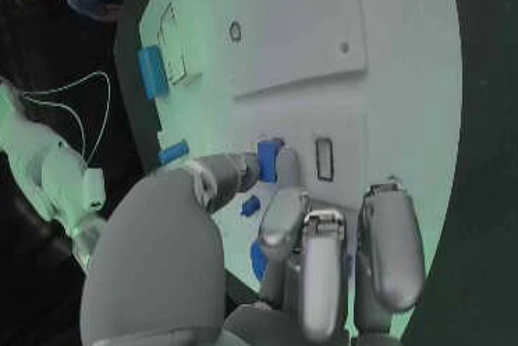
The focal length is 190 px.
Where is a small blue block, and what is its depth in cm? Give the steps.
Position in the image: (152, 69)
Edge pixels: (147, 48), (158, 96)
Apparent size = sqrt((158 - 147)^2 + (96 - 48)^2) = 49 px
Real size ≈ 5.8 cm
Depth = focal length * real size / apparent size = 190 * 5.8 / 49 = 22.5 cm
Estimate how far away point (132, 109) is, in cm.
46.3
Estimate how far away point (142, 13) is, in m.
0.24
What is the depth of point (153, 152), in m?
0.43
